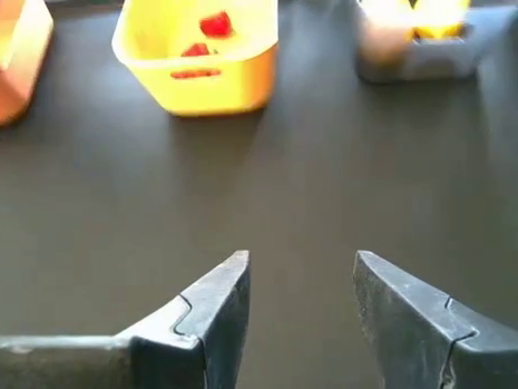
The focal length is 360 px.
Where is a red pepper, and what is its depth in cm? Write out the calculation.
Pixel: (216, 23)
Edges: (203, 32), (231, 21)
Span in the image = √((231 − 203)² + (32 − 21)²) = 30 px
Actual span ≈ 3.4 cm
Distance = focal length × actual span ÷ span in the image = 360 × 3.4 ÷ 30 = 40.8 cm
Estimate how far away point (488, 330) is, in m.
0.062
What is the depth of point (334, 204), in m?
0.306
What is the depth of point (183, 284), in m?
0.288
